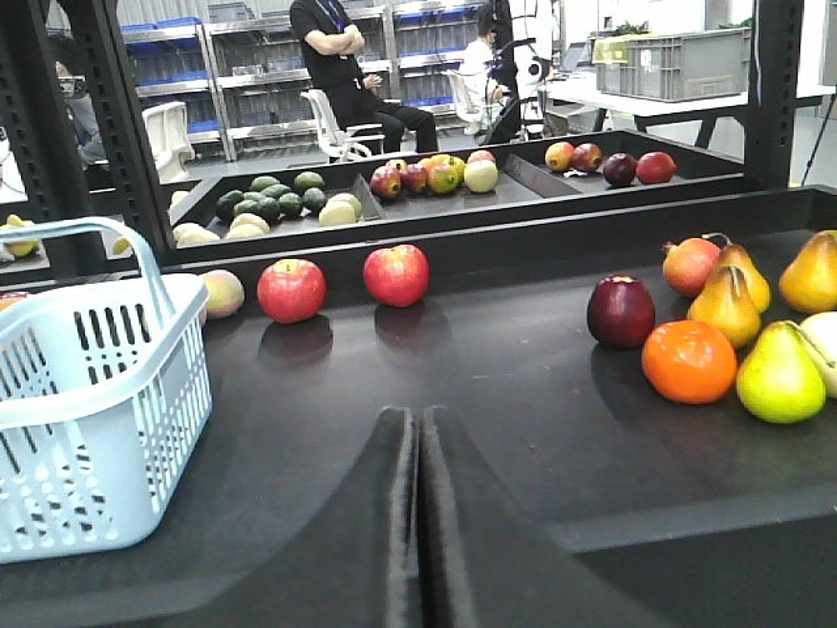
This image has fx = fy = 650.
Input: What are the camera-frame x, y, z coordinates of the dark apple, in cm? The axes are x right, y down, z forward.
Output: (22.5, 1.4, 71.0)
